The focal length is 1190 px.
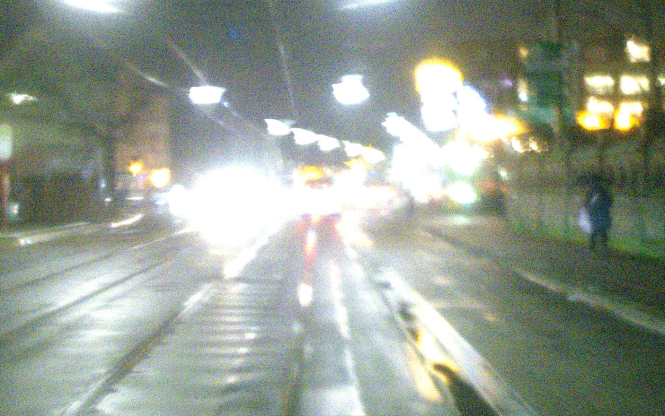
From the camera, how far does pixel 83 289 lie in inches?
738

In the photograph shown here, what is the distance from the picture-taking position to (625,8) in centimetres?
3053

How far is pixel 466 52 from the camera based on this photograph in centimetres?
5937

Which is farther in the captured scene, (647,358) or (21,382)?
(647,358)

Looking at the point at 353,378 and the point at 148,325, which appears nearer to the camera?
the point at 353,378

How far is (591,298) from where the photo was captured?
1743cm

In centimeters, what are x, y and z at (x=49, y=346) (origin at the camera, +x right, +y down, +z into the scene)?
(-279, 141, 1178)

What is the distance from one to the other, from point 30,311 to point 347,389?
7.26 meters

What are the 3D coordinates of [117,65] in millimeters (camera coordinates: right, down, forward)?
(-9794, -6351, 54745)

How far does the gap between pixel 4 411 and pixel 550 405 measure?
3857 mm

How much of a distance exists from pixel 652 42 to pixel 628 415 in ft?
78.1

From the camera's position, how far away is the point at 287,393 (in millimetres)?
9010

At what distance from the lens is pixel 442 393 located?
9139mm

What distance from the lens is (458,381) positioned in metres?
9.49

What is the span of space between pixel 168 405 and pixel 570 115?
92.4 feet

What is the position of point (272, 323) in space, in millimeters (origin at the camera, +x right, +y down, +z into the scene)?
(-677, 1396, 13892)

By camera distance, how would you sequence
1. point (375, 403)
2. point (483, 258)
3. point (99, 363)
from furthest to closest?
1. point (483, 258)
2. point (99, 363)
3. point (375, 403)

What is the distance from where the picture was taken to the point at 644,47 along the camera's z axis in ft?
101

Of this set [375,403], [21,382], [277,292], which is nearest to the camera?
[375,403]

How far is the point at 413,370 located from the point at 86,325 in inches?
179

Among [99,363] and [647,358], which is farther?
[647,358]

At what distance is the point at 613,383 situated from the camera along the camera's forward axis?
963 centimetres

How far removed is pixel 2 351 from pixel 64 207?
168ft
